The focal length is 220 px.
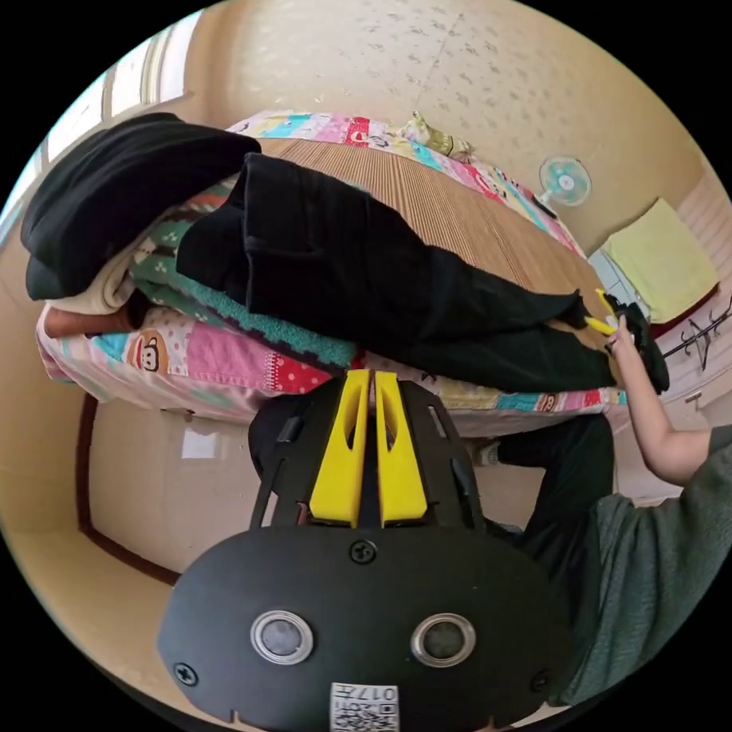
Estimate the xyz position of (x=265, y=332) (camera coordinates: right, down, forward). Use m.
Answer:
(-0.094, -0.031, 0.197)

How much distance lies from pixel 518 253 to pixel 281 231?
29.93 inches

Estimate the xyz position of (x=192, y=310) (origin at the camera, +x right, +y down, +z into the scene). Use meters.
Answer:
(-0.218, -0.072, 0.230)

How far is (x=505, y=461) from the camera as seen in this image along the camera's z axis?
80.7 centimetres

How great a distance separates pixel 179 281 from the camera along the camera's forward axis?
175 millimetres

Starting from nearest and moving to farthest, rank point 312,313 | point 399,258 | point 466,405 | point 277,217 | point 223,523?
point 277,217 → point 312,313 → point 399,258 → point 466,405 → point 223,523

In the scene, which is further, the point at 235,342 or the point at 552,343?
the point at 552,343

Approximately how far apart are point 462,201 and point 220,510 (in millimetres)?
1457

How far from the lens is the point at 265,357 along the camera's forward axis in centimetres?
27.1

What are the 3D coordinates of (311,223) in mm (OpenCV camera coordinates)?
(-44, -115, 159)

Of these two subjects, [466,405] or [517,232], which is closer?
[466,405]

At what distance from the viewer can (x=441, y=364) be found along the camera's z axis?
0.289 metres

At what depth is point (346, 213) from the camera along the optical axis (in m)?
0.192

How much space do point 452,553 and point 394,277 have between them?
0.247 m

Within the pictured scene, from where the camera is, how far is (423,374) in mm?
315

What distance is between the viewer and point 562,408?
40.0cm

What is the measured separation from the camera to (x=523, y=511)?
35.36 inches

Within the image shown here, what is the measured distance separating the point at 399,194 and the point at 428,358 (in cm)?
51.4

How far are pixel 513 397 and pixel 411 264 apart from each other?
0.296m

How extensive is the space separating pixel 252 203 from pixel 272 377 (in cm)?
20.2

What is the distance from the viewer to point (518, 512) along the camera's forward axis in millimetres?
890

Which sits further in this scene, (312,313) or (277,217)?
(312,313)

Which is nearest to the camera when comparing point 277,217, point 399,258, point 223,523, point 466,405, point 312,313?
point 277,217
